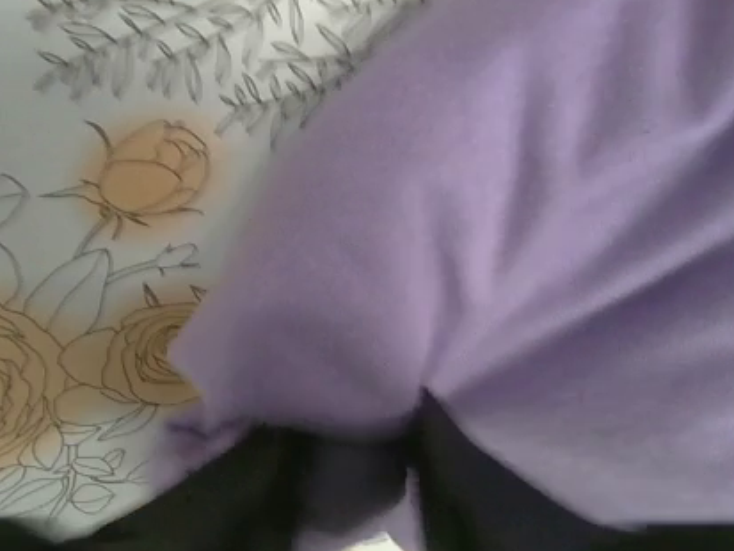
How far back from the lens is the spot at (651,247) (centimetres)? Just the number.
16.2

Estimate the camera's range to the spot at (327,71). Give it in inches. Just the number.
4.9

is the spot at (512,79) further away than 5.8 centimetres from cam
yes

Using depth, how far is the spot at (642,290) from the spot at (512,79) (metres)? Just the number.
0.069

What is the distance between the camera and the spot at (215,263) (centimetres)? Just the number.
13.5

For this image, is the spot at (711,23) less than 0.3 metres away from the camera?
yes

